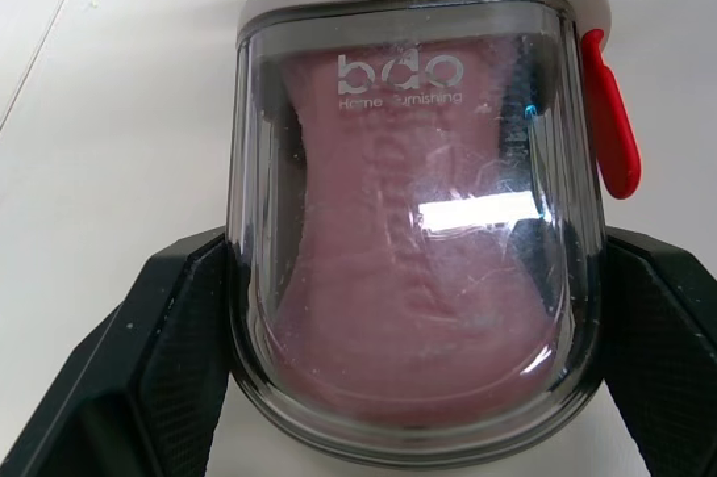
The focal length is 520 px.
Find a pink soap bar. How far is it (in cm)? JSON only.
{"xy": [412, 322], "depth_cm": 7.6}
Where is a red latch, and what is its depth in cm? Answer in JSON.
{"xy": [617, 153], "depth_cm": 8.9}
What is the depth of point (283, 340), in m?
0.078
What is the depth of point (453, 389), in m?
0.072
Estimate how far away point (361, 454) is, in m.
0.075
